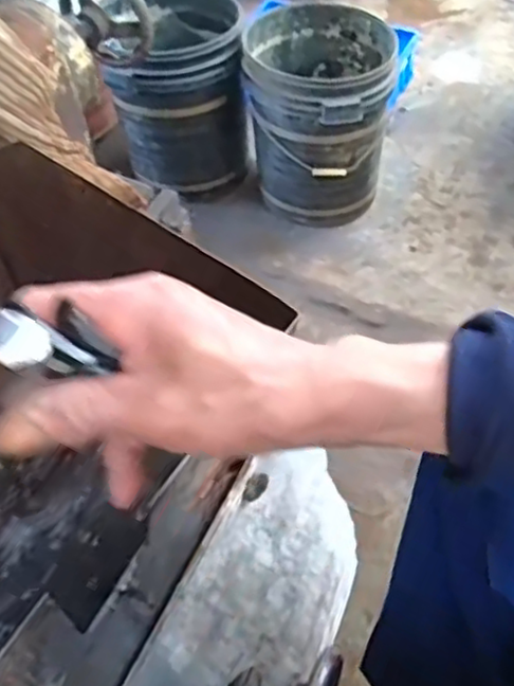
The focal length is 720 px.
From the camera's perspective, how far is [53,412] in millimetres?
282

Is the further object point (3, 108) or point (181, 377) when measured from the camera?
point (3, 108)

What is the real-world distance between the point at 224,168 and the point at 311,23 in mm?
427

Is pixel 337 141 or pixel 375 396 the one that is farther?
pixel 337 141

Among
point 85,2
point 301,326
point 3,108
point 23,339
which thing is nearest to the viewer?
point 23,339

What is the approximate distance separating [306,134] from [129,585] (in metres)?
1.370

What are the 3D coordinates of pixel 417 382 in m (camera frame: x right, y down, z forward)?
(0.065, 0.016, 0.285)

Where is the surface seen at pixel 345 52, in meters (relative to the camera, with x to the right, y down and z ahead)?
(0.231, -0.753, 1.815)

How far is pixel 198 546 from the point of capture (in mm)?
487

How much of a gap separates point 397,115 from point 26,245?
1.830 meters

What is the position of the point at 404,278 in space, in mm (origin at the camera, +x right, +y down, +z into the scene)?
(368, -160, 1737)

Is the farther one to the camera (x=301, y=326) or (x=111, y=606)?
(x=301, y=326)

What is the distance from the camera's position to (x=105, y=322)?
11.04 inches

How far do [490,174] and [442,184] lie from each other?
15.8 cm

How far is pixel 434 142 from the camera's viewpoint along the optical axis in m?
2.210

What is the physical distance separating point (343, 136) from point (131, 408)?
144.6 centimetres

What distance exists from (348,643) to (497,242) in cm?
107.0

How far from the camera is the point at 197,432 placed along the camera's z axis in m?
0.280

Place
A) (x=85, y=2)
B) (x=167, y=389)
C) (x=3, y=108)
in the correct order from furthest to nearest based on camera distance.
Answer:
(x=85, y=2) → (x=3, y=108) → (x=167, y=389)

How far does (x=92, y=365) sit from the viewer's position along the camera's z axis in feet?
0.965

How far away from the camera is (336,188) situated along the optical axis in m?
1.755

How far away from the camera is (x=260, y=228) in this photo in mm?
1873

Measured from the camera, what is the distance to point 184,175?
1.914 metres
